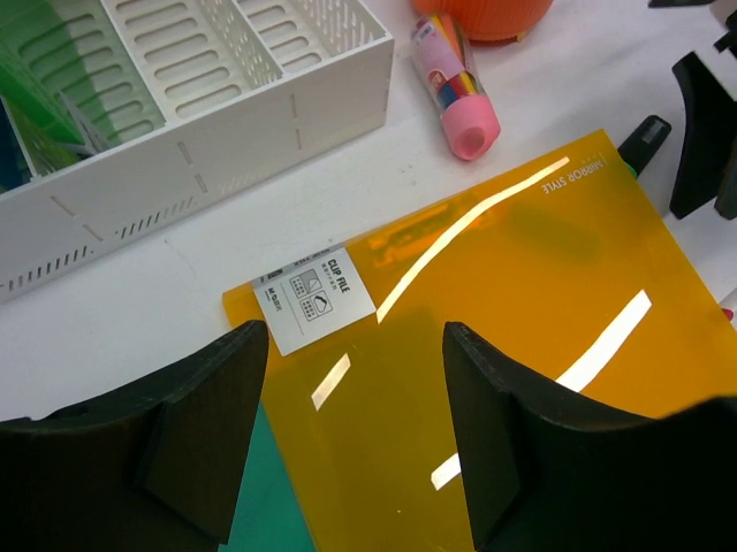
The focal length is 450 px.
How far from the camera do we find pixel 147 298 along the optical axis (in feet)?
1.057

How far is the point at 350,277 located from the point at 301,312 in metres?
0.042

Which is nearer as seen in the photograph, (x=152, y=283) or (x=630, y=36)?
(x=152, y=283)

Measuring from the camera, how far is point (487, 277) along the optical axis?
0.324 metres

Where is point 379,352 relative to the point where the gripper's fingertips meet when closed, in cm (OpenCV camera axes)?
(1.1, 3.1, 15.3)

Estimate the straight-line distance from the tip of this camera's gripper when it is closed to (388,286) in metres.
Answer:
0.168

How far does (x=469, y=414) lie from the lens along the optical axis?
113 millimetres

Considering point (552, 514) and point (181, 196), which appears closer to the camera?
point (552, 514)

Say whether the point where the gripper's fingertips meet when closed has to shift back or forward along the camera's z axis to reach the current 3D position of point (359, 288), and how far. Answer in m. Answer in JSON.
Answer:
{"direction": "forward", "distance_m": 0.164}

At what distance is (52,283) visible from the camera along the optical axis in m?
0.322

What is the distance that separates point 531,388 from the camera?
3.49 inches

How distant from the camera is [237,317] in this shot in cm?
31.4

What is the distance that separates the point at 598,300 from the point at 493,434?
0.890 feet

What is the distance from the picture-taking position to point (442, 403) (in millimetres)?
294

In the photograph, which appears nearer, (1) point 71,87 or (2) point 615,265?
(2) point 615,265

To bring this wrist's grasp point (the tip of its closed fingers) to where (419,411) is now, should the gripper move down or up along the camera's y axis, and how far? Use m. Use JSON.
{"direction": "down", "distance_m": 0.067}

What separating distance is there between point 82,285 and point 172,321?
0.073 m

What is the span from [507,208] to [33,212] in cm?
31.4

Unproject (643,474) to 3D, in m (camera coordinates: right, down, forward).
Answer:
(0.028, 0.020, 0.046)

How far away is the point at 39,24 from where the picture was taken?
39.9 centimetres

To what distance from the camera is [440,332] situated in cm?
30.9

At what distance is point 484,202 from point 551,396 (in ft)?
0.922

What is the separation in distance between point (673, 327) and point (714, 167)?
0.124m

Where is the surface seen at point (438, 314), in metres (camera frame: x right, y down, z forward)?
(0.046, 0.023, 0.313)

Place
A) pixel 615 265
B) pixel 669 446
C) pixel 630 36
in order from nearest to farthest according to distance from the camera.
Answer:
pixel 669 446 → pixel 615 265 → pixel 630 36

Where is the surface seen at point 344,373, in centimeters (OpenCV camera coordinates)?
(-1.8, 6.0, 29.7)

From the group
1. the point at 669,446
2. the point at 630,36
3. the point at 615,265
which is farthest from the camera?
the point at 630,36
